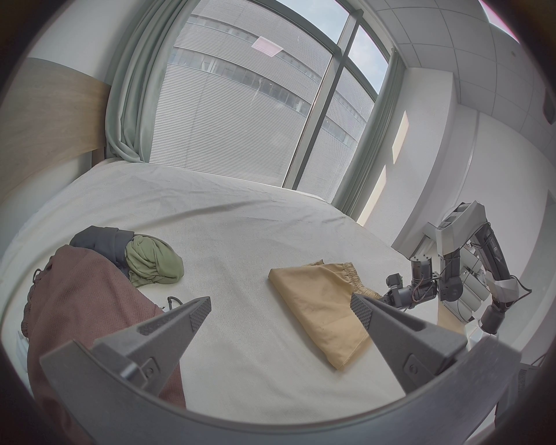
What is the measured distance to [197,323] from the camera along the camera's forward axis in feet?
0.234

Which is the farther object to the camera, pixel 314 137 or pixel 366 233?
pixel 314 137

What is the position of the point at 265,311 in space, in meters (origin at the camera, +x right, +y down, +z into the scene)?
(-0.025, 0.176, 0.272)

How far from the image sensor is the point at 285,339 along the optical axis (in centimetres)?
23.0

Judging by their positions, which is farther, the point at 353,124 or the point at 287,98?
the point at 353,124

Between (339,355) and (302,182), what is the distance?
60.56 inches

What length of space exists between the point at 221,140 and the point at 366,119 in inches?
70.73

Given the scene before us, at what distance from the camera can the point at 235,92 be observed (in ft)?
2.999

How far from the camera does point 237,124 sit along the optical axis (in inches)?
41.82

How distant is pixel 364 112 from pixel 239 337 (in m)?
2.323

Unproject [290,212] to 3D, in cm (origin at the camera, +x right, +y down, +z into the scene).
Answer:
(6.9, -5.5, 82.6)

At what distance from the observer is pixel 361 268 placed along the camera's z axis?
0.544 meters

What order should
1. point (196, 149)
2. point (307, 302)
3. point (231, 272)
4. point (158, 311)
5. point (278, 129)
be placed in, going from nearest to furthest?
point (158, 311) < point (307, 302) < point (231, 272) < point (196, 149) < point (278, 129)

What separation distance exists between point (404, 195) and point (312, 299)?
6.791 ft

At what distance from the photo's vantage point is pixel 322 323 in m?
0.241

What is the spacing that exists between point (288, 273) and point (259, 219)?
32.5 centimetres

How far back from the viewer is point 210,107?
89.6 centimetres

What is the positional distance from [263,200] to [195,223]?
0.479 metres

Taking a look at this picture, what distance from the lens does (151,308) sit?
16.2 centimetres

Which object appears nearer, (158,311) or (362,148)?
(158,311)

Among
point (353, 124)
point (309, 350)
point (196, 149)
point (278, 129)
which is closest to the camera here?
point (309, 350)

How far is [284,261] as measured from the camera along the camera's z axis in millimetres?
434

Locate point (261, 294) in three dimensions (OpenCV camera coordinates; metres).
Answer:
(-0.036, 0.155, 0.304)
